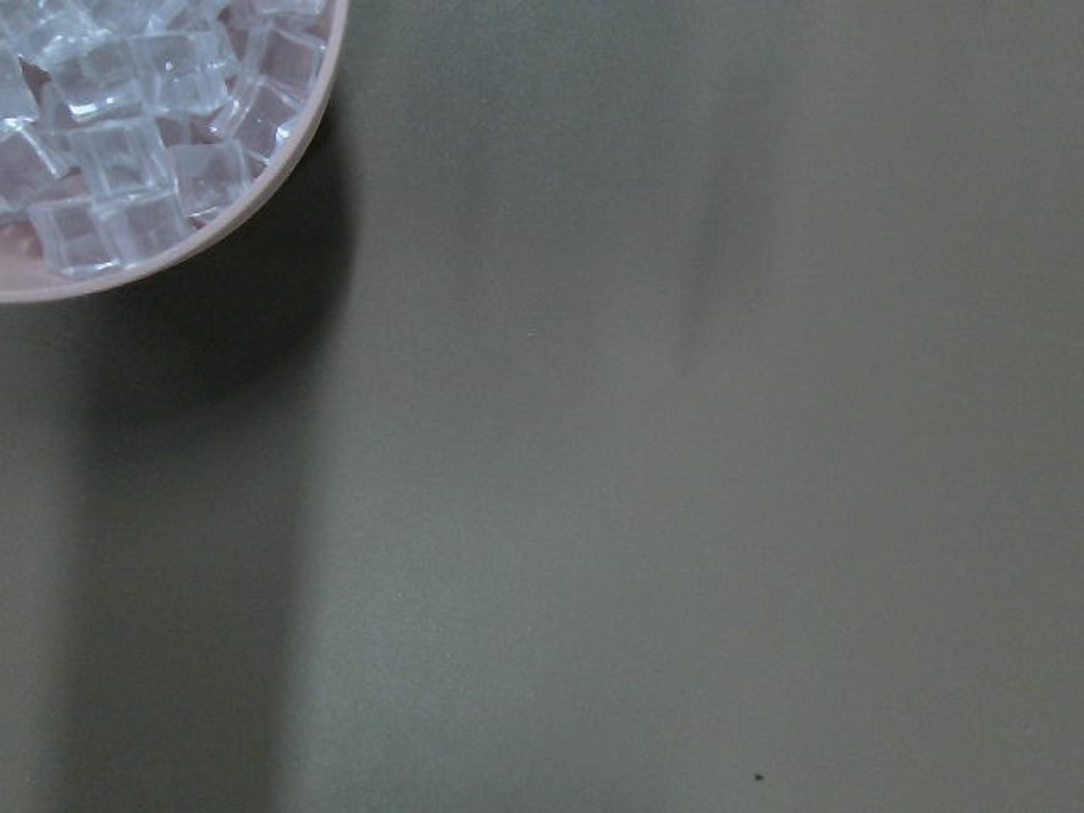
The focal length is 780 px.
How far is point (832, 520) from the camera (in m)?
0.362
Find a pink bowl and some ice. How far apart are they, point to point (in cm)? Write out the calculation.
Pink bowl: pixel (17, 253), depth ≈ 27.4 cm
Ice: pixel (212, 173), depth ≈ 26.0 cm
Offset across the image ≈ 7.9 cm
Depth offset = 27.4 - 26.0 = 1.4 cm
Total distance = √(offset across the image² + depth offset²) = √(7.9² + 1.4²) = 8.0 cm
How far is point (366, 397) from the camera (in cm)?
33.3
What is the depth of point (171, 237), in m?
0.253
